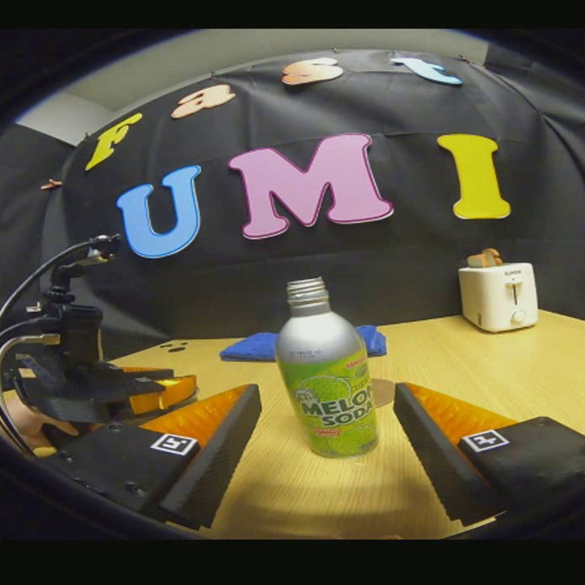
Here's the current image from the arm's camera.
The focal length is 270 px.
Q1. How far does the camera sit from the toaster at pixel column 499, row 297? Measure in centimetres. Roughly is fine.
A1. Close to 45 centimetres.

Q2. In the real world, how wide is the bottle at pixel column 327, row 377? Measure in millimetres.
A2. Somewhere near 61 millimetres.

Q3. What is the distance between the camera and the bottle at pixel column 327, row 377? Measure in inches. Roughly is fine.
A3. Looks like 7 inches.

